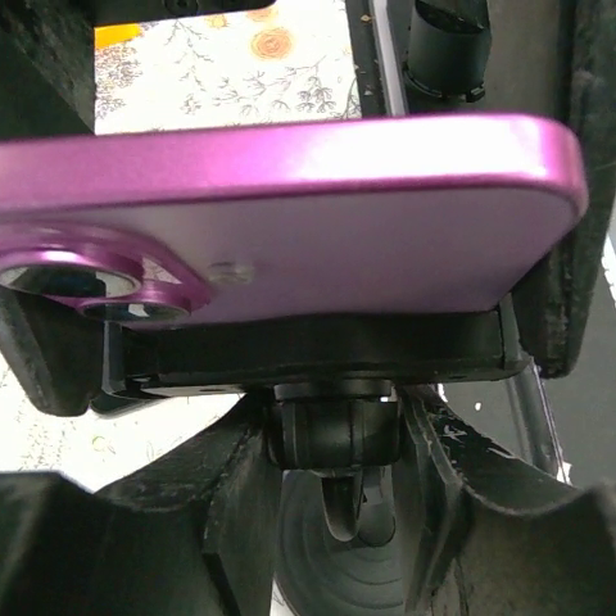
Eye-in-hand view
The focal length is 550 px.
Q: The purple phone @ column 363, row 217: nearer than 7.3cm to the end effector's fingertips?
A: No.
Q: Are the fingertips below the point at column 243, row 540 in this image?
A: No.
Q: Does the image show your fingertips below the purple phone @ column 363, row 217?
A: Yes.
